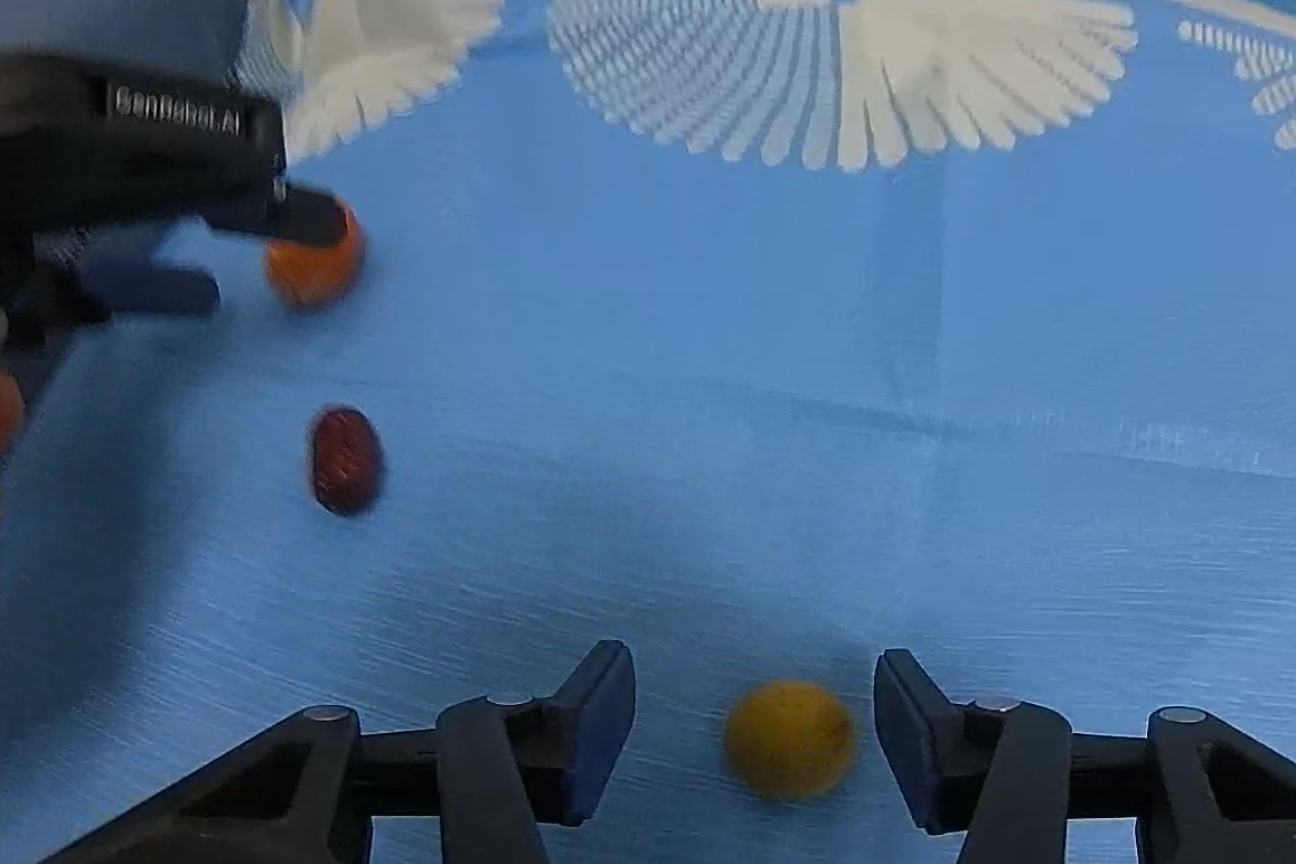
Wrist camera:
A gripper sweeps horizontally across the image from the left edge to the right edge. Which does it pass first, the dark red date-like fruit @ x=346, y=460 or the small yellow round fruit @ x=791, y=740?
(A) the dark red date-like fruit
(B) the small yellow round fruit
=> (A)
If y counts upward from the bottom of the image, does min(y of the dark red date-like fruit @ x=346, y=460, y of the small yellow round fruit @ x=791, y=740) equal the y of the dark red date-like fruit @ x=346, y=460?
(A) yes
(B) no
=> (B)
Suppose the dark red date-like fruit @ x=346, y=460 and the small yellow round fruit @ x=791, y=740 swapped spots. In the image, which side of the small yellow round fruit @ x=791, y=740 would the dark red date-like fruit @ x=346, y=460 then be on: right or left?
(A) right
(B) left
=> (A)
